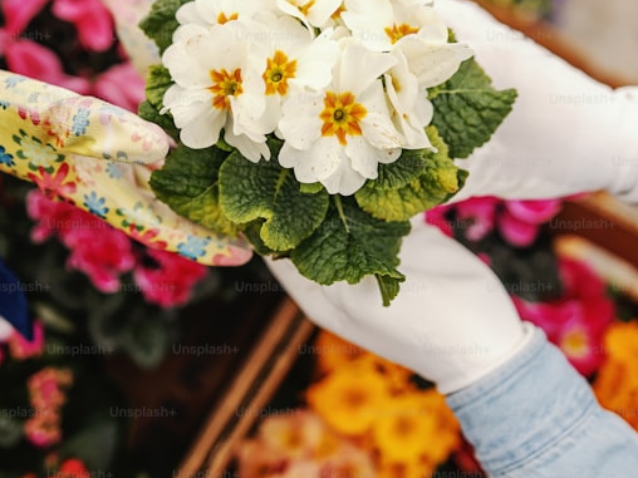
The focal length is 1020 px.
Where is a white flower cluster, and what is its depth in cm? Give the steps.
Position in the image: (312, 62)
Endpoints: (171, 74), (470, 49)
Size in the image = sqrt((470 - 171)^2 + (74 - 49)^2) = 300 px
Physical size ≈ 11.9 cm
Depth = focal length * physical size / size in the image = 1020 * 11.9 / 300 = 40.5 cm
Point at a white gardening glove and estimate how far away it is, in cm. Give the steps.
Position in the image: (423, 311)
Endpoints: (273, 274), (534, 331)
Size in the image = sqrt((534 - 273)^2 + (331 - 274)^2) = 267 px
Physical size ≈ 13.0 cm
Depth = focal length * physical size / size in the image = 1020 * 13.0 / 267 = 49.7 cm
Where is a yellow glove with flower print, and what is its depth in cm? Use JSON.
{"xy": [30, 143], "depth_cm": 44.6}
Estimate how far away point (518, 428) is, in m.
0.48
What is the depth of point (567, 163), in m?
0.53
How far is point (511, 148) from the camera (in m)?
0.54
